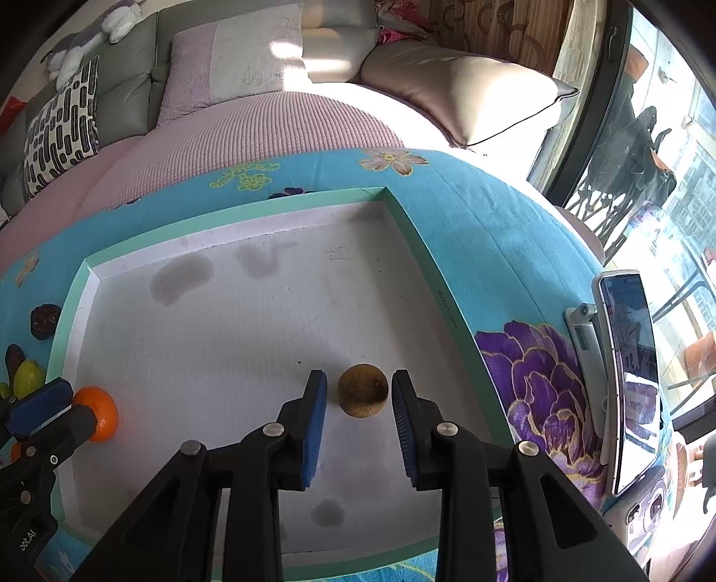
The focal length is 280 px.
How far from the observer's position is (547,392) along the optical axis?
0.142 m

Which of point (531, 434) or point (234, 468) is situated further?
point (531, 434)

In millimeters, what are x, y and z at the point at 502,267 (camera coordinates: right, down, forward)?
(118, -33, 199)

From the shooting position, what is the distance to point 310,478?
69 millimetres

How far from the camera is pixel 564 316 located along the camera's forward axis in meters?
0.178

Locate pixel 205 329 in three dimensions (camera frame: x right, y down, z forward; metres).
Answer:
(-0.100, 0.014, 0.161)

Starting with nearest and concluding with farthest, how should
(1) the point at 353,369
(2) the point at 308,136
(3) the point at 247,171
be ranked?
(1) the point at 353,369 < (3) the point at 247,171 < (2) the point at 308,136

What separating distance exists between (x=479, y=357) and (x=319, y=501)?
0.110 meters

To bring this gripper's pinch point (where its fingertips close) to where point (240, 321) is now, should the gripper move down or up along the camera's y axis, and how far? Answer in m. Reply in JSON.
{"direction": "up", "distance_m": 0.028}

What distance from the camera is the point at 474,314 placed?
17.3 cm

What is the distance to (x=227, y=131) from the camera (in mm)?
342

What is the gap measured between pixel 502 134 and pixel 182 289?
494 mm

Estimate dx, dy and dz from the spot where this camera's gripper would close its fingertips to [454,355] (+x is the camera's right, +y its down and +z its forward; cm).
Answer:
(5.5, -0.9, 2.0)

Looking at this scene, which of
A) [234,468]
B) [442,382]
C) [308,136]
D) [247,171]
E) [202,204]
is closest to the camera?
[234,468]

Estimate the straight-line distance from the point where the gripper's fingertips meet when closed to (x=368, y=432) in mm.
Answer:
30

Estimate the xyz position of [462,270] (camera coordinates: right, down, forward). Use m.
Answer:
(0.080, -0.028, 0.195)

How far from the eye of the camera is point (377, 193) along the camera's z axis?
8.11 inches

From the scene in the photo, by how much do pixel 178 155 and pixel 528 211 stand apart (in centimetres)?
49.2

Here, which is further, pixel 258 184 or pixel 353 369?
pixel 258 184

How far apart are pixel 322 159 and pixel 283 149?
0.081 metres

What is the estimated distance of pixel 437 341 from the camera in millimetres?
162

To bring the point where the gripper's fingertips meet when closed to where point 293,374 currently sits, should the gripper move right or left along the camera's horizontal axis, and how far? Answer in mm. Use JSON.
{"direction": "left", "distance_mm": 37}

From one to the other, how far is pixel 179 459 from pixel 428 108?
1.898 feet

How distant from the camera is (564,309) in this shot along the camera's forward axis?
7.13 inches

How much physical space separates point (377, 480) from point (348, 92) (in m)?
0.654

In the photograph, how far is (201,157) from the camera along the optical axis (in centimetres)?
30.8
